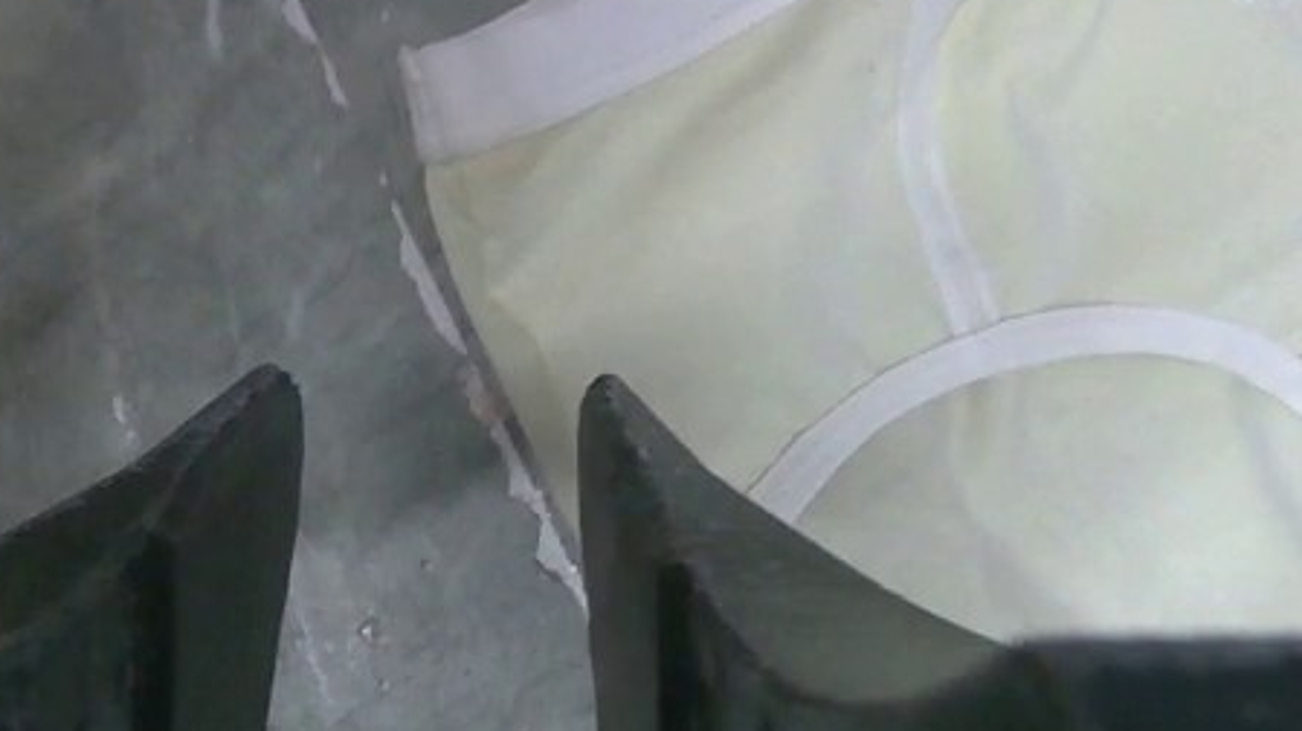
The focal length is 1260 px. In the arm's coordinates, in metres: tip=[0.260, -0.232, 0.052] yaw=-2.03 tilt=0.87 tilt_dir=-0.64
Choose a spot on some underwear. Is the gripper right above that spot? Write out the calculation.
Underwear: pixel (1100, 178)
Spot straight below the gripper: (390, 350)
Error right in the image ≈ 0.119 m
Error up in the image ≈ 0.028 m
Image right, in the arm's axes = (cos(yaw), sin(yaw)) = (cos(-2.03), sin(-2.03)) = (-0.443, -0.896)
Image up, in the arm's axes = (-sin(yaw), cos(yaw)) = (0.896, -0.443)
Move = error right × image right + error up × image up = 0.119 × (-0.443, -0.896) + 0.028 × (0.896, -0.443) = (-0.028, -0.119) m
New position = tip + move = (0.260, -0.232) + (-0.028, -0.119) = (0.232, -0.351) m
Distance to move = √((-0.028)² + (-0.119)²) = 0.122 m
Lined up (within 0.02 m)? 0.122 ≥ 0.02, so no
